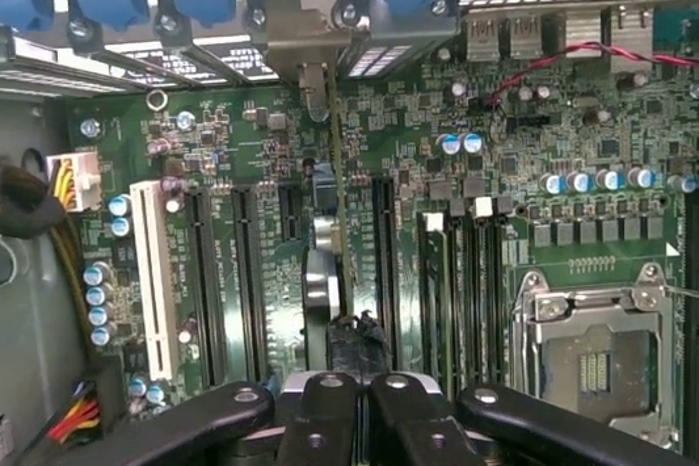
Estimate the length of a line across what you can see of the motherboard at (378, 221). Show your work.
Physical size ≈ 26.7 cm
Endpoints: (99, 205), (687, 239)
Size in pixels = √((687 - 99)² + (239 - 205)²) = 589 px
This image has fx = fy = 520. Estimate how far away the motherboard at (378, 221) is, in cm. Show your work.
Distance = focal length · physical size / size in pixels = 520 · 26.7 / 589 = 23.6 cm
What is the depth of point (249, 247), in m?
0.231
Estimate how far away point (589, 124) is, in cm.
22.7
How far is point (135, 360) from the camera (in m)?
0.232
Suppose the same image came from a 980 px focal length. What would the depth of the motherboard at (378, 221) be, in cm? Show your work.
Distance = focal length · physical size / size in pixels = 980 · 26.7 / 589 = 44.4 cm
